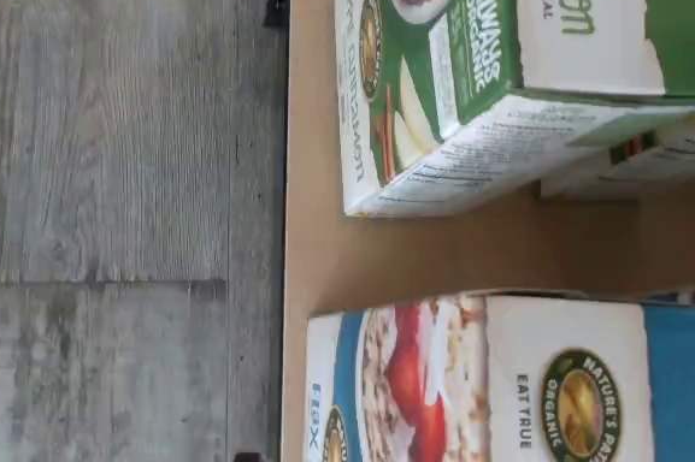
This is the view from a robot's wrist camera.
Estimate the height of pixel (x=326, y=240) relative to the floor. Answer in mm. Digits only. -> 78
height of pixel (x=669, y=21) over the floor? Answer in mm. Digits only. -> 278
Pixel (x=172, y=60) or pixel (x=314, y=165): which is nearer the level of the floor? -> pixel (x=172, y=60)
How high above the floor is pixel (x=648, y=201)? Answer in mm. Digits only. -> 80
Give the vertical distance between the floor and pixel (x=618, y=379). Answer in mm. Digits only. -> 279
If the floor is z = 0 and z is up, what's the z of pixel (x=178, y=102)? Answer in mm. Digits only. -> 0
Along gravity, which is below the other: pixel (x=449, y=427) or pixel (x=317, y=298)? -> pixel (x=317, y=298)
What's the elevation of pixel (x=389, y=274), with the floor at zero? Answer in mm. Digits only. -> 79
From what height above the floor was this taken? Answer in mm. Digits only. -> 451
